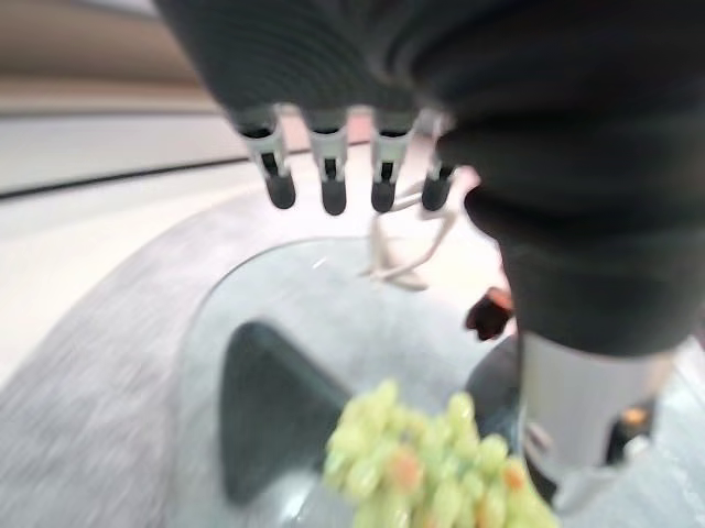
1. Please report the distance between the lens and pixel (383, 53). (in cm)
6.5
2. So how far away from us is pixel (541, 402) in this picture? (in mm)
98
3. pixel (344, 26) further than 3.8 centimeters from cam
yes
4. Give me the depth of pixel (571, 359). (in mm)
82
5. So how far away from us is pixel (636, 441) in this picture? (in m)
0.085
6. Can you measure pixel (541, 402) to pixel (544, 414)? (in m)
0.006
